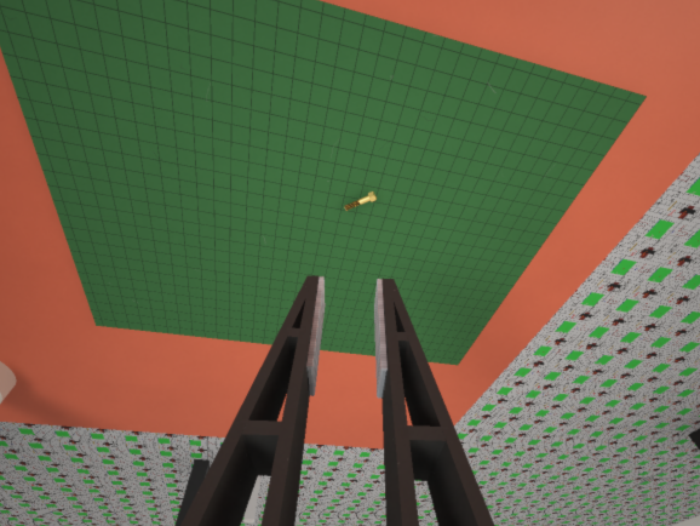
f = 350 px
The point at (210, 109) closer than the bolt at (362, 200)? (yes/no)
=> Yes.
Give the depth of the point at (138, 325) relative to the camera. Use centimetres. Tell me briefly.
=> The point at (138, 325) lies at roughly 31.8 centimeters from the camera.
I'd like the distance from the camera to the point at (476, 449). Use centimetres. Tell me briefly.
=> The estimated depth of the point at (476, 449) from the camera is 227.9 centimeters.
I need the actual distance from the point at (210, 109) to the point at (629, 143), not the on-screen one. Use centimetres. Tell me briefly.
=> Going straight from the point at (210, 109) to the point at (629, 143) covers 26.7 centimeters.
